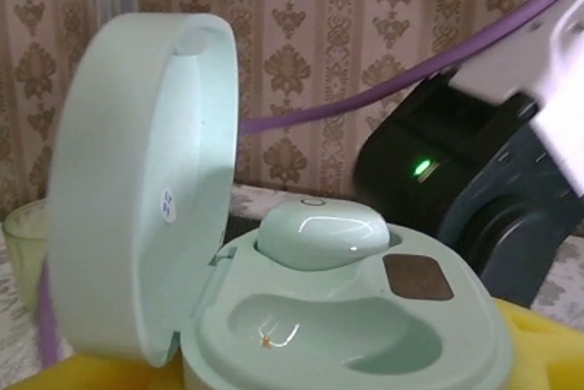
Which side of the lid is the inner side, facing the seated earbud at (309, 232), in the image, left or right? -> right
To push the seated earbud at (309, 232) toward the lid, which side of the seated earbud at (309, 232) does my hand go on, left or right, from the camera's view? -> right
In a camera frame with z pointing forward, is the z-offset from the lid to the seated earbud at (309, 232) negative or positive? -> positive
